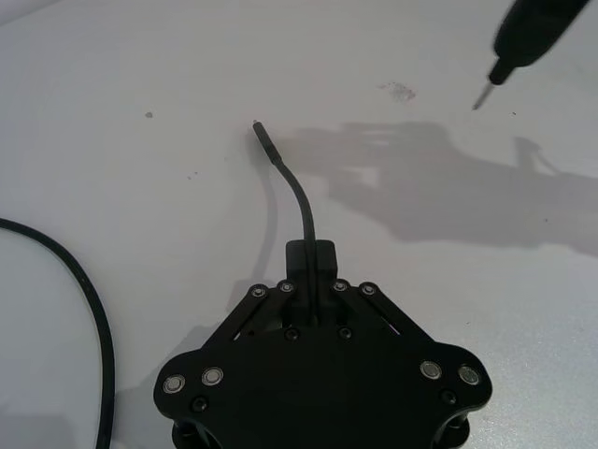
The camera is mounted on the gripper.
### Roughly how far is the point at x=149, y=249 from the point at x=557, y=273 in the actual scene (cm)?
24.7 cm

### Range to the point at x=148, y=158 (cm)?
23.4 cm

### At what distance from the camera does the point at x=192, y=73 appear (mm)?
285 mm

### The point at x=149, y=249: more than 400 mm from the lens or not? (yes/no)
no

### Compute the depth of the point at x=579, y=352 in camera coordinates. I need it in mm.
204 mm

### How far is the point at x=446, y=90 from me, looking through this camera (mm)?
308 mm

